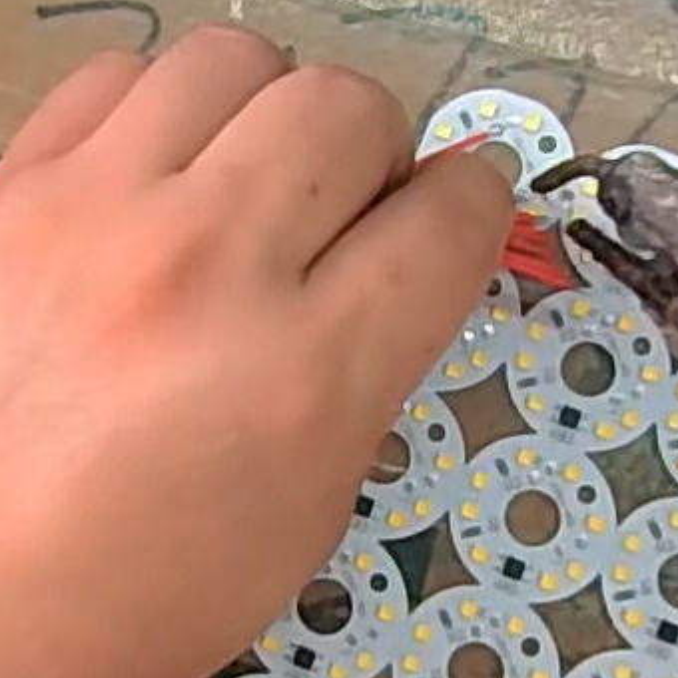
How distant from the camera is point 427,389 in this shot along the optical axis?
0.792 ft

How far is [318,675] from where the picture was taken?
0.784 feet

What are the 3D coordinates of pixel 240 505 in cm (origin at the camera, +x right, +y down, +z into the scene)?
(-1.4, 2.3, 16.7)

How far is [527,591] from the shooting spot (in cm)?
24.1

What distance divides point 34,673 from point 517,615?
10.3 cm

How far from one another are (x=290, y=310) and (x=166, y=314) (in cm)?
1.7

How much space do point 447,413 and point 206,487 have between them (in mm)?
86

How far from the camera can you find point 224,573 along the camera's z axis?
0.172 m

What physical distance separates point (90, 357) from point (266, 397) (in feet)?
0.080

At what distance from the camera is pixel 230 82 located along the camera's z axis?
186mm

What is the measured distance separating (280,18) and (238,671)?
0.129 metres

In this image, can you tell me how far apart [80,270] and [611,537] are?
0.124 metres

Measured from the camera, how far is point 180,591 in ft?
0.561

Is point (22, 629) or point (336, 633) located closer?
point (22, 629)

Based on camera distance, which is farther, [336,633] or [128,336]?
[336,633]

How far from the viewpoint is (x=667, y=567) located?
0.243 metres

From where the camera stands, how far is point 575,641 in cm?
24.2

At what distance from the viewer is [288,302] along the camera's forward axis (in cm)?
16.8

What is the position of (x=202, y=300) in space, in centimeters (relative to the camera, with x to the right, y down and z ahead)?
(-1.9, -0.5, 16.4)

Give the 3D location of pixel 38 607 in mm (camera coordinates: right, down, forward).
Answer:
(-42, 37, 170)
